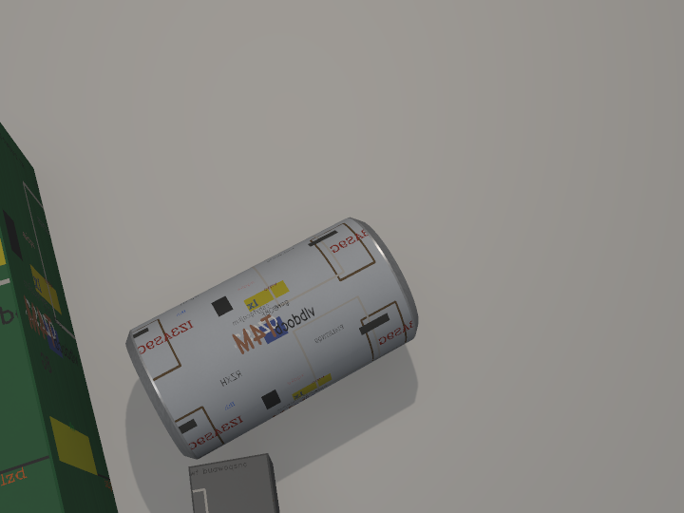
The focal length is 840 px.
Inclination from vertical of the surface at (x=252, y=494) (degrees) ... 90
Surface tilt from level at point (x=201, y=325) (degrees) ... 19
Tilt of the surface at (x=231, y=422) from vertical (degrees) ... 27
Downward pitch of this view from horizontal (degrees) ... 70
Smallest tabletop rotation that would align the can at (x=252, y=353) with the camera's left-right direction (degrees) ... 30
